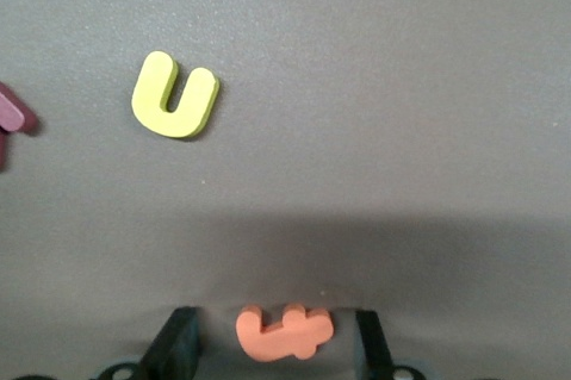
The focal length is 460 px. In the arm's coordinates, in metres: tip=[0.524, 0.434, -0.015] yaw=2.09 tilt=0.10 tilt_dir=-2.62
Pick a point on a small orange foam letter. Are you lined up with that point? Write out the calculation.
Small orange foam letter: pixel (300, 330)
Spot straight below the gripper: (277, 334)
Error right in the image ≈ 0.008 m
Error up in the image ≈ 0.006 m
Image right, in the arm's axes = (cos(yaw), sin(yaw)) = (cos(2.09), sin(2.09)) = (-0.496, 0.868)
Image up, in the arm's axes = (-sin(yaw), cos(yaw)) = (-0.868, -0.496)
Move = error right × image right + error up × image up = 0.008 × (-0.496, 0.868) + 0.006 × (-0.868, -0.496) = (-0.009, 0.004) m
Goal = tip + move = (0.524, 0.434) + (-0.009, 0.004) = (0.515, 0.438) m
Length of the move = √((-0.009)² + 0.004²) = 0.010 m
Lined up (within 0.02 m)? 0.010 < 0.02, so yes
